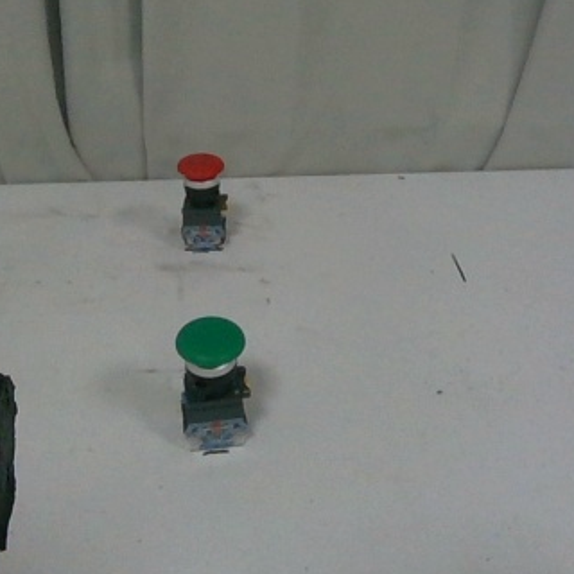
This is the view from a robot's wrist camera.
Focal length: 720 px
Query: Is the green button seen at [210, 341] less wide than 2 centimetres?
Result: no
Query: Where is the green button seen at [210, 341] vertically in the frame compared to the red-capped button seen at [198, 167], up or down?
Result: down
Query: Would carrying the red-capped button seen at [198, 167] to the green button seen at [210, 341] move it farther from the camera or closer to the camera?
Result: closer
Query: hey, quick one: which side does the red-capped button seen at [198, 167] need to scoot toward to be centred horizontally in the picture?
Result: right
